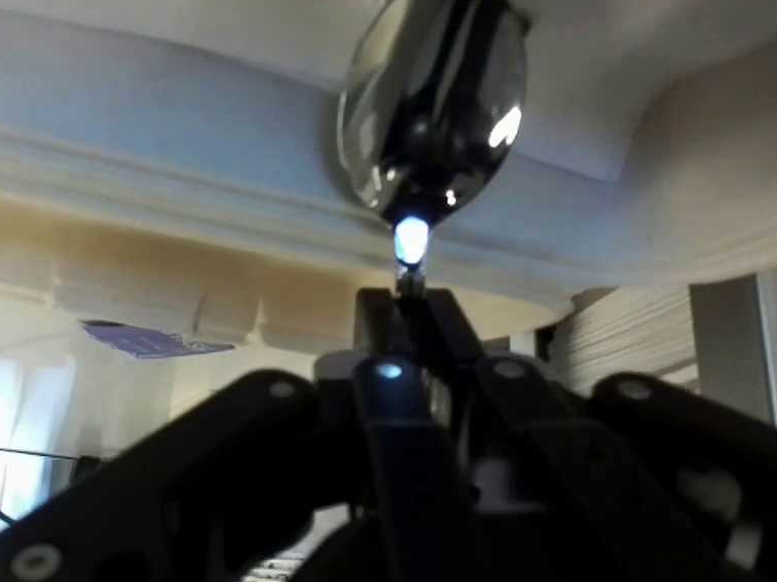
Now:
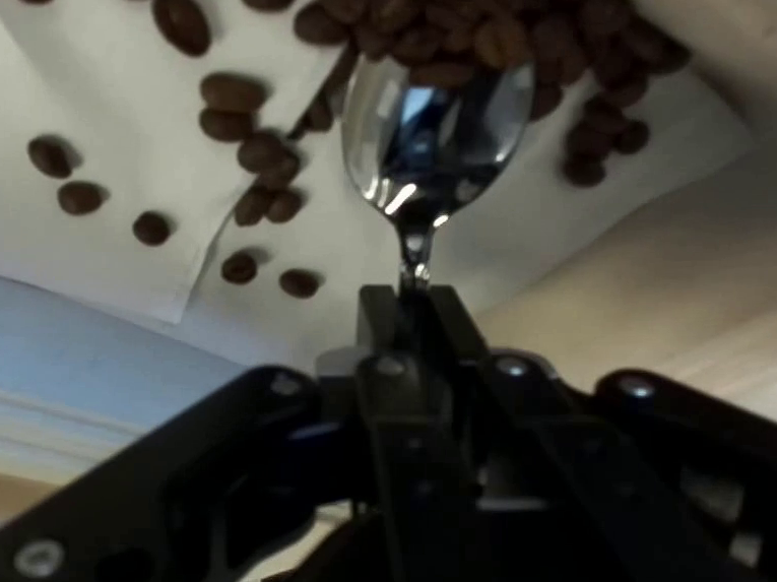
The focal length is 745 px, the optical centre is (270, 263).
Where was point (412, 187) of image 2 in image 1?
moved
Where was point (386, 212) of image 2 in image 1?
moved
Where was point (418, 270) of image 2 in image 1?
moved
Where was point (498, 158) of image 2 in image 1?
moved
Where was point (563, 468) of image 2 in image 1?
on the gripper
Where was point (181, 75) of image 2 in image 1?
out of view
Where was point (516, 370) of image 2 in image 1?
on the gripper
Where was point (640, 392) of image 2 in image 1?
on the gripper
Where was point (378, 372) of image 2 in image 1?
on the gripper
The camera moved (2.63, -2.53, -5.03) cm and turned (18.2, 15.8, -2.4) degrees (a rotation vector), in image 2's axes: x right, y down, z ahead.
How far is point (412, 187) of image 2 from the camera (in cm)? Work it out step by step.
Match in image 1: it moved, so can't triangulate
Depth ≈ 14.8 cm
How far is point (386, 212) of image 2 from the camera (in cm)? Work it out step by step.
Match in image 1: it moved, so can't triangulate
Depth ≈ 15.3 cm
